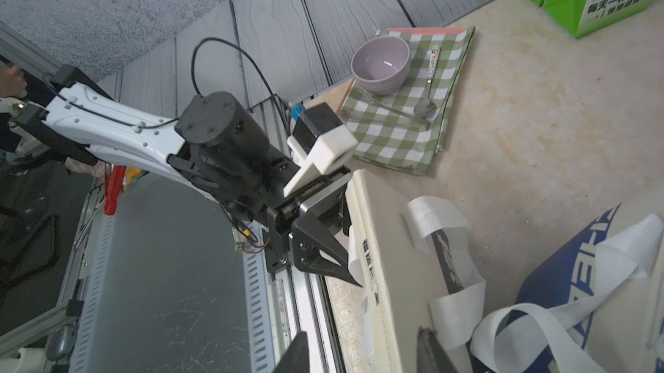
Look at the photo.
How far must I translate sideways so my jaws align with the metal spoon near (422, 109)? Roughly is fine. Roughly 10 cm to the right for the metal spoon near (422, 109).
Give me the range from the camera to the metal spoon near (422, 109). Roughly is fine. It's 50 cm away.
